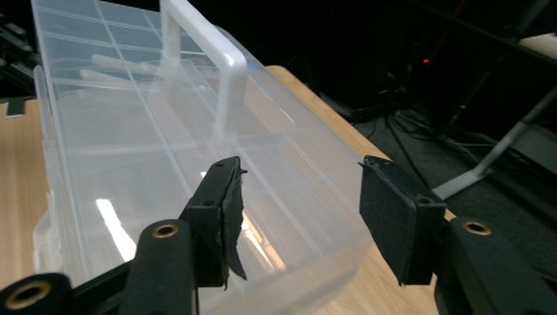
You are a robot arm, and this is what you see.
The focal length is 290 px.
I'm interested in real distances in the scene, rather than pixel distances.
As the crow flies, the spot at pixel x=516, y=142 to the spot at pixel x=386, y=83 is 67 cm.
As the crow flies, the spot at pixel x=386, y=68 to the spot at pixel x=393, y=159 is 48 cm.
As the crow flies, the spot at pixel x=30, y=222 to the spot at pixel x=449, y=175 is 169 cm.
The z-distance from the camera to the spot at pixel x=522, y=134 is 127 cm.
